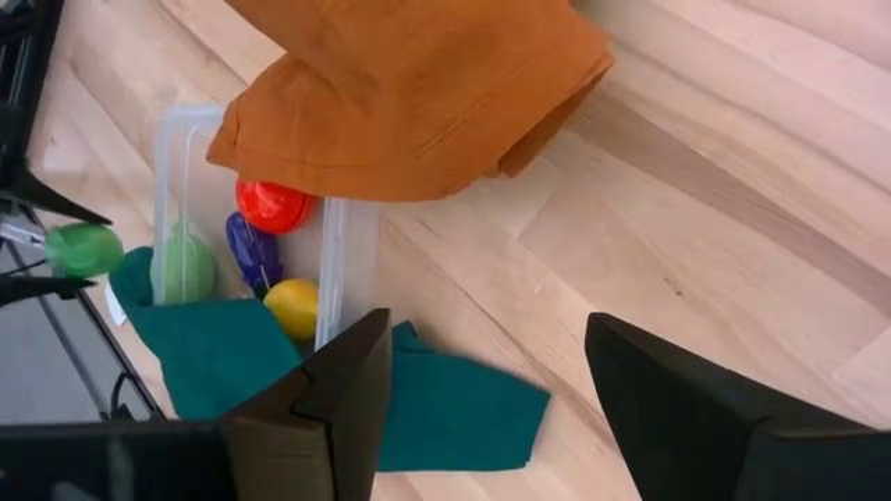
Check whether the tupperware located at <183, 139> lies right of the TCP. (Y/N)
N
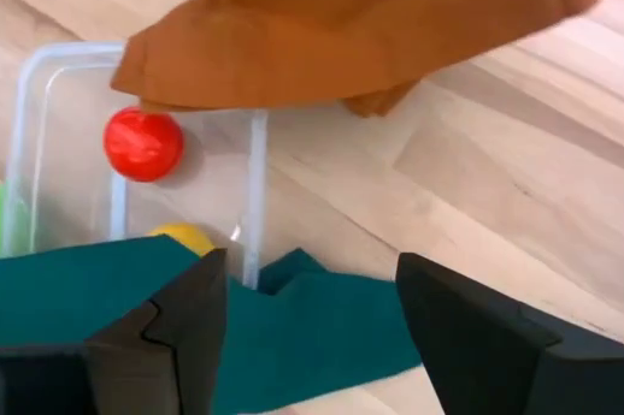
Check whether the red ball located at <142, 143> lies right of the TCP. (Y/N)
N
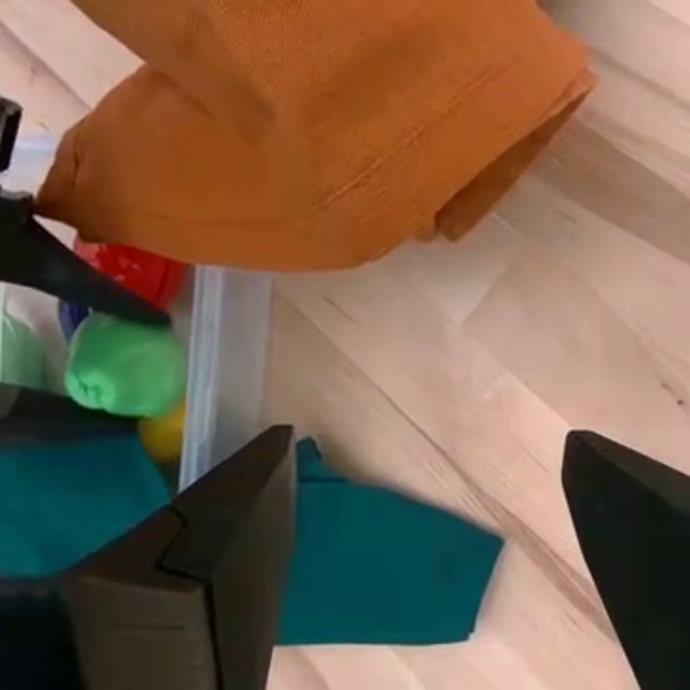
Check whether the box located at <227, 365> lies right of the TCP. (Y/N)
N
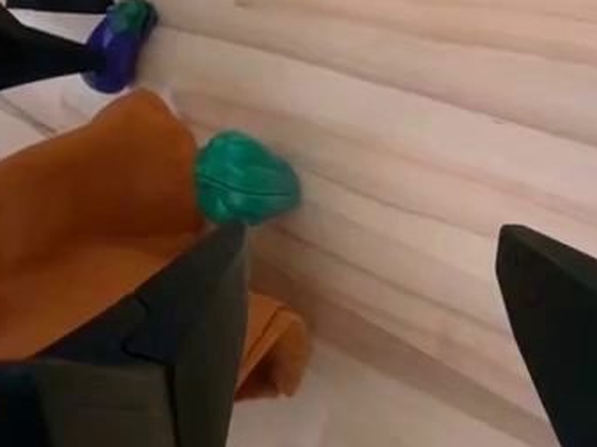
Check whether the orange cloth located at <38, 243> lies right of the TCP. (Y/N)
N
